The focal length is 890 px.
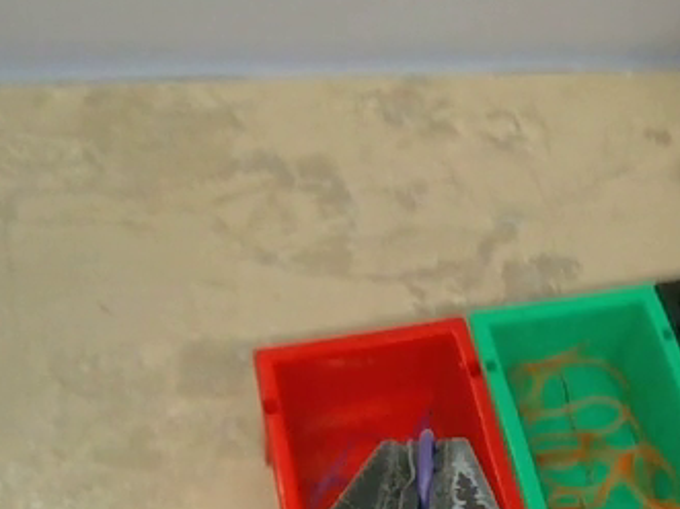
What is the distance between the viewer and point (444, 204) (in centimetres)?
63.8

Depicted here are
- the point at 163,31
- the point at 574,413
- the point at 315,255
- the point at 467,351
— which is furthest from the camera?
the point at 163,31

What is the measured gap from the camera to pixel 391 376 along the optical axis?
52.1cm

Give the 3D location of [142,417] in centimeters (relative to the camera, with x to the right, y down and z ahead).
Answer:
(-11.4, 9.7, 54.0)

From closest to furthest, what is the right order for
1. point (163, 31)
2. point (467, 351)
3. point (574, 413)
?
point (467, 351), point (574, 413), point (163, 31)

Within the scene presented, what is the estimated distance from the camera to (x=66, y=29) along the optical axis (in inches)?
25.64

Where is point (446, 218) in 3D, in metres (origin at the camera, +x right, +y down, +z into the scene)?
(0.078, -0.025, 0.631)

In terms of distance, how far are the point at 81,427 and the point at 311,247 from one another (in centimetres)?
18.4

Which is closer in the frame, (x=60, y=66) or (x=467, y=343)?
(x=467, y=343)

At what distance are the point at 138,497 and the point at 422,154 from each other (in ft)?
1.02

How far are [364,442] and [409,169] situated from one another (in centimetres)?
21.4

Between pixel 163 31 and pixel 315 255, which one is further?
pixel 163 31

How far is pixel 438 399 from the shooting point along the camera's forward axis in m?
0.54

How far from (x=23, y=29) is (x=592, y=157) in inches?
16.36

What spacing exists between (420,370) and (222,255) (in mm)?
162

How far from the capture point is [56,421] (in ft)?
1.76

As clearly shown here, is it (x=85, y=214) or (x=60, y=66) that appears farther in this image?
(x=60, y=66)

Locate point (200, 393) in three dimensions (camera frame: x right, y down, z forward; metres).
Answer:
(-0.082, 0.085, 0.549)

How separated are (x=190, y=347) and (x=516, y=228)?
0.790ft

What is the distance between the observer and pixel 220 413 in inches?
21.40

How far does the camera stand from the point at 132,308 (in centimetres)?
57.8

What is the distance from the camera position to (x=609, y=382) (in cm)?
55.5

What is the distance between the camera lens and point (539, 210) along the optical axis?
0.64 m
